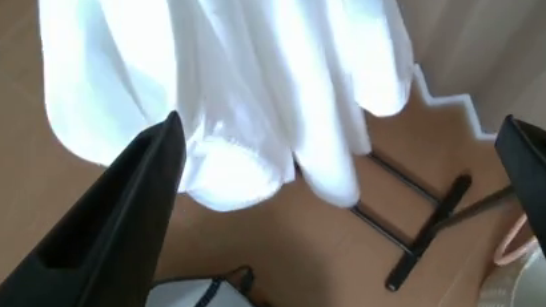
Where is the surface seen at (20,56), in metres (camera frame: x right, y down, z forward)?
(-0.845, -0.328, 1.525)

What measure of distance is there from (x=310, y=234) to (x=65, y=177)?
0.771 metres

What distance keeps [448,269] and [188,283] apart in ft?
2.353

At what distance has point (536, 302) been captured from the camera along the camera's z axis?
3.800 ft

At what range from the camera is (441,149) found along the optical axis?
51.00 inches

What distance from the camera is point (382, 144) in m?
1.321

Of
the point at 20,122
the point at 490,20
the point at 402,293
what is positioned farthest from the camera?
the point at 20,122

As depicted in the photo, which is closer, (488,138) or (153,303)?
(153,303)

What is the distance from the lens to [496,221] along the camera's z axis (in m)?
1.216

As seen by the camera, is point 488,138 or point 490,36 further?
point 488,138

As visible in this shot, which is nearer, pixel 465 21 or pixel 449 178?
pixel 465 21

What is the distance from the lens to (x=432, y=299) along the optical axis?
1178mm

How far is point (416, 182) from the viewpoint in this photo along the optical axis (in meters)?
1.273

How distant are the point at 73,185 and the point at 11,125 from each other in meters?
0.300

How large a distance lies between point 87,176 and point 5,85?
0.443 metres

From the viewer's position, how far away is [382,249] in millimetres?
1233

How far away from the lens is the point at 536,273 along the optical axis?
1.158m

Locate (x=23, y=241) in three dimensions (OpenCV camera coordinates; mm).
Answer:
(-727, 258, 1327)

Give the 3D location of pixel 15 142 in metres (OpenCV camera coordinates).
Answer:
(-0.802, -0.034, 1.420)

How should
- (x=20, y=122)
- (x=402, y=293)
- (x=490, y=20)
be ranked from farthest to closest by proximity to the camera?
(x=20, y=122), (x=402, y=293), (x=490, y=20)

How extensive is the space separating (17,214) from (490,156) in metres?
1.437

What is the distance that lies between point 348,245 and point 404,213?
0.192 meters

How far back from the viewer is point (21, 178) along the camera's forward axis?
4.540 feet
